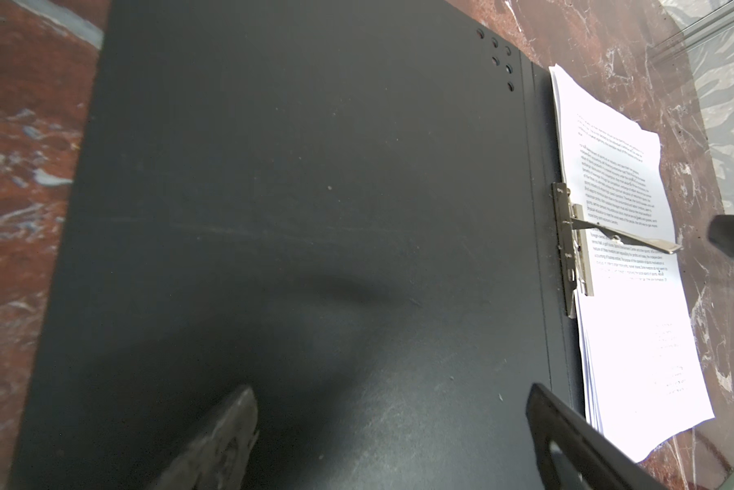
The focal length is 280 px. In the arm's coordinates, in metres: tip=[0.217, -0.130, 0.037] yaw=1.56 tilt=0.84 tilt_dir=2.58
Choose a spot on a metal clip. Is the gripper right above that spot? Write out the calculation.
Metal clip: pixel (572, 249)
Spot straight below the gripper: (356, 385)
Offset right in the image ~ 0.171 m
Offset up in the image ~ 0.070 m
Image right, in the arm's axes = (cos(yaw), sin(yaw)) = (cos(1.56), sin(1.56)) = (0.011, 1.000)
Image up, in the arm's axes = (-sin(yaw), cos(yaw)) = (-1.000, 0.011)
Move = offset right * image right + offset up * image up = 0.171 * (0.011, 1.000) + 0.070 * (-1.000, 0.011) = (-0.068, 0.172) m
New position = tip + move = (0.217, -0.130) + (-0.068, 0.172) = (0.149, 0.042) m
Distance to move = sqrt((-0.068)**2 + 0.172**2) = 0.185 m
Lined up (within 0.02 m)? 0.185 >= 0.02, so no
